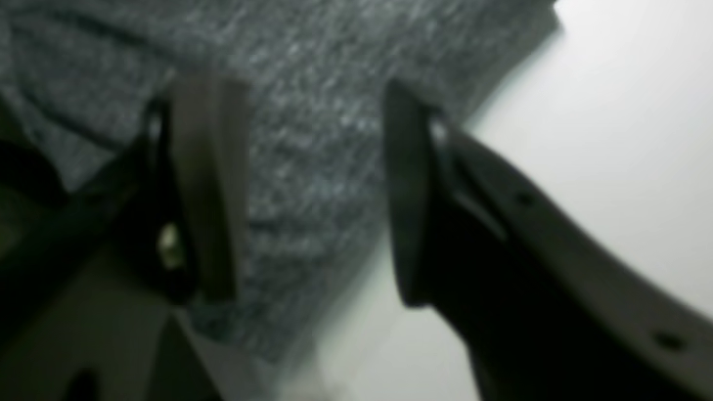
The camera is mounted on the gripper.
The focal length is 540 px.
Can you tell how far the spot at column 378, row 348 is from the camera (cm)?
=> 19.0 cm
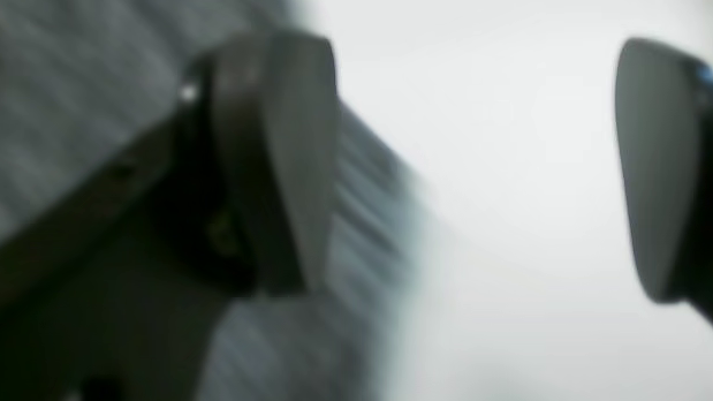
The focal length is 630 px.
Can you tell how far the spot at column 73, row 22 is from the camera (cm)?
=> 21.5 cm
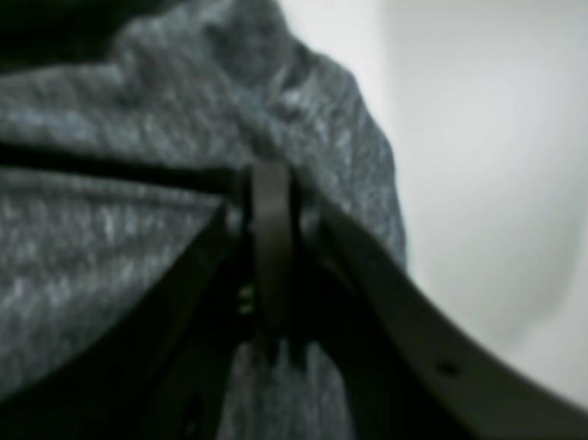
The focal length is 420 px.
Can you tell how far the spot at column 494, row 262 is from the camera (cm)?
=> 13.9 cm
